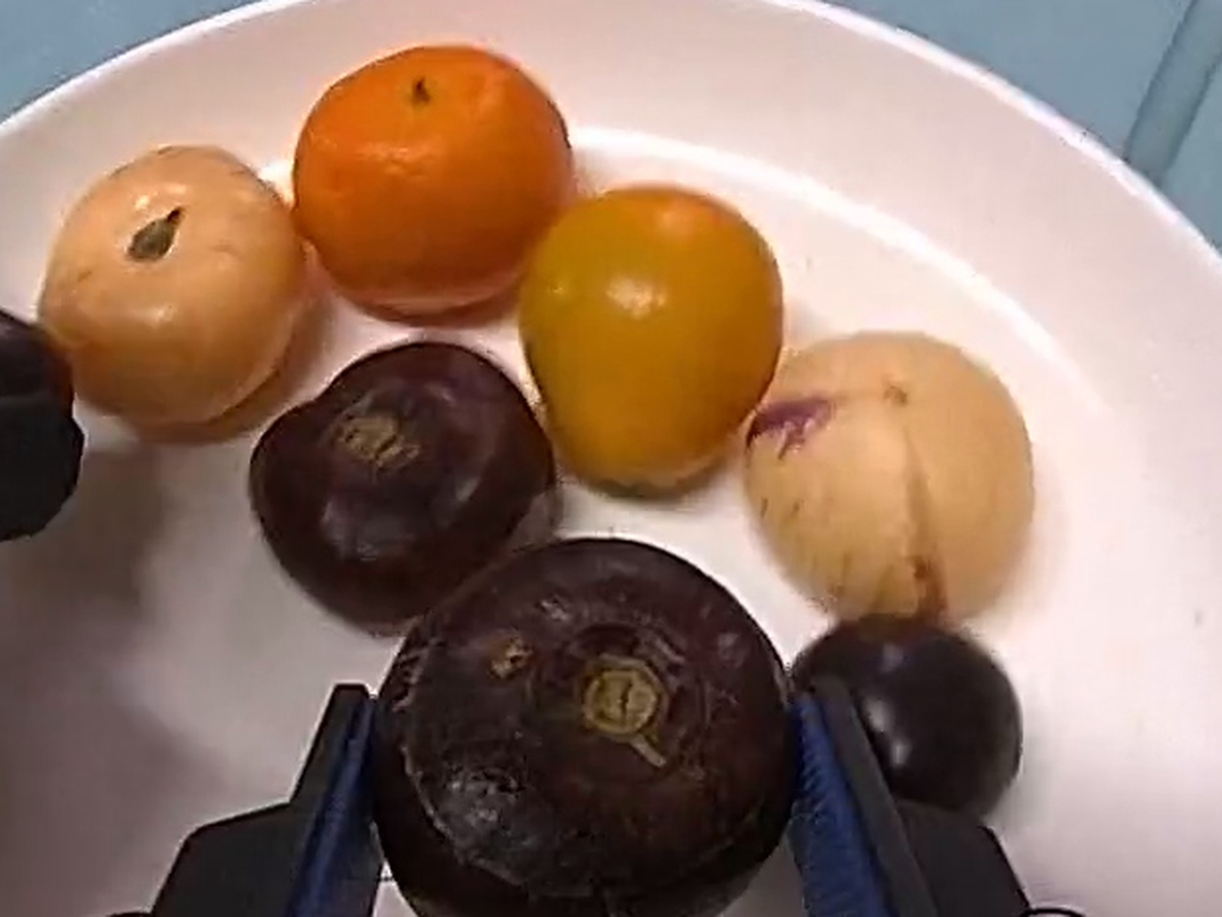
Does the part of the white plate seen at <1207, 306> fall inside the right half of the frame?

Yes

With only the camera's flash lighting them and equally reflective surfaces, which should I tell someone will look dimmer, the dark purple round fruit seen at <586, 752> or the yellow fruit seen at <649, 336>?

The yellow fruit

If a fog effect that thickens with distance were added to this image, which of the yellow fruit seen at <649, 336> or the dark purple round fruit seen at <586, 752> would stay more clearly visible?

The dark purple round fruit

Of right or left, which half of the picture contains the part of the white plate seen at <1207, 306>?

Right

If you were moving the pale peach-coloured fruit seen at <176, 286> instead, would you move it left or right, as the camera sees it, to put it dead centre?

Right

